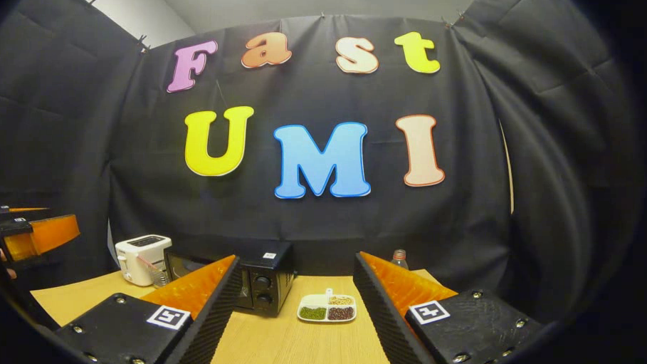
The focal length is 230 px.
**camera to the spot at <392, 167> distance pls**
Looks like 76.9 cm.

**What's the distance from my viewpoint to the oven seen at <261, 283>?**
Depth: 47.2 cm.

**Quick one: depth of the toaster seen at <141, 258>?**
Depth: 50.0 cm.

